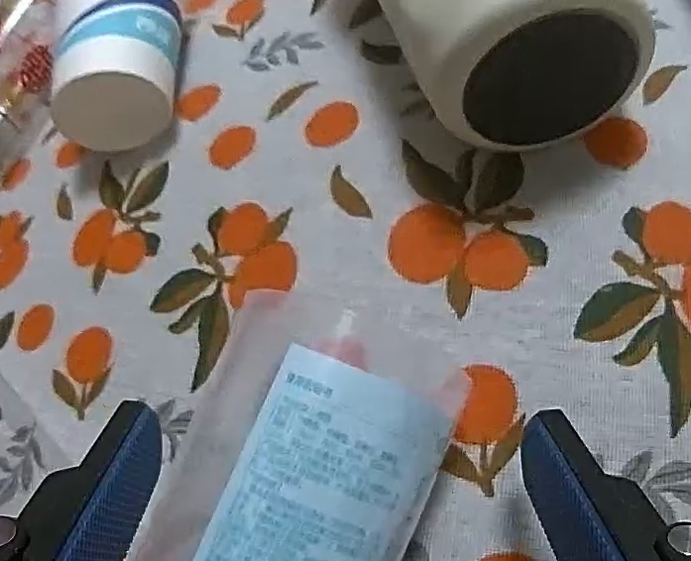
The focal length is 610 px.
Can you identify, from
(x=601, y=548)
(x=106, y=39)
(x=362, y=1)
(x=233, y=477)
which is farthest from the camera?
(x=362, y=1)

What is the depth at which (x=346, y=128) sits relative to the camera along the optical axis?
216 millimetres

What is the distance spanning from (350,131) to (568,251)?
0.091 meters

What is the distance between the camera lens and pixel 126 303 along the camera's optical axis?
213mm

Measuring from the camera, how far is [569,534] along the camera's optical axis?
0.091 meters

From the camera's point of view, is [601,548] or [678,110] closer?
[601,548]

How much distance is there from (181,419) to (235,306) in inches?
1.60

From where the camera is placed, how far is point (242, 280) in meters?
0.200

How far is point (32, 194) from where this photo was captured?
266mm

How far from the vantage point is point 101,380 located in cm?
20.1

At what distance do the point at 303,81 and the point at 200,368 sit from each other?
12.1cm

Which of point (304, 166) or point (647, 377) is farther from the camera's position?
point (304, 166)

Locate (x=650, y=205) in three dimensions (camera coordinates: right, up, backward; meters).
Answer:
(0.091, 0.021, -0.164)

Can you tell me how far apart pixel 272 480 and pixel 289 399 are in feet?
0.051

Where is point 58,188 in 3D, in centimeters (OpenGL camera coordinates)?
(-13.3, 4.2, -26.0)

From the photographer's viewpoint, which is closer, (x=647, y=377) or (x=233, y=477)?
(x=233, y=477)

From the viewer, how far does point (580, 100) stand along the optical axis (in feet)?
0.533

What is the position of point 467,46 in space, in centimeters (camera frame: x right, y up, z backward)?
(3.0, 5.7, -13.8)

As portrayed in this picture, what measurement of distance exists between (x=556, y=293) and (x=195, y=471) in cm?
10.6

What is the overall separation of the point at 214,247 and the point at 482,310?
9.7 centimetres

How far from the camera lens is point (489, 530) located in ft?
0.461

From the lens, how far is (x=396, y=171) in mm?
200

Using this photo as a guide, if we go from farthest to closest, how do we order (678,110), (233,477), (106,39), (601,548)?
(106,39)
(678,110)
(233,477)
(601,548)
